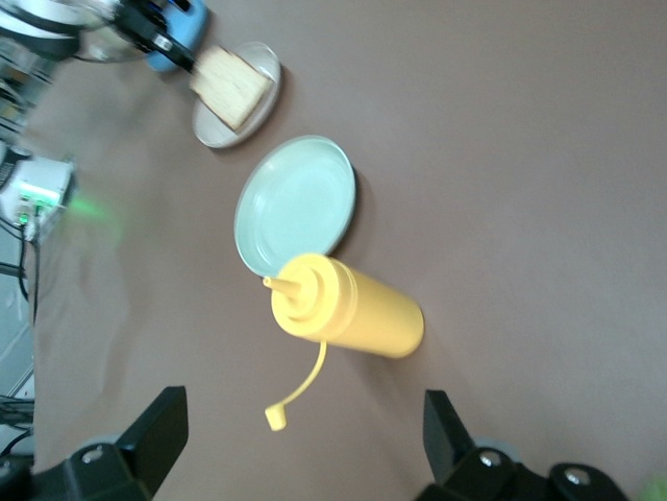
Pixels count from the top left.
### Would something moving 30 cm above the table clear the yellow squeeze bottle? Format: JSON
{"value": true}

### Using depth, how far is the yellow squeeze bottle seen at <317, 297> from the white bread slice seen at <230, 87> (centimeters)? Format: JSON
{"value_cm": 57.8}

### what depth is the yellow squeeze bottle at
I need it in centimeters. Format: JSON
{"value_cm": 27.4}

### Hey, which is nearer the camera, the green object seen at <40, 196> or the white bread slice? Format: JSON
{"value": "white bread slice"}

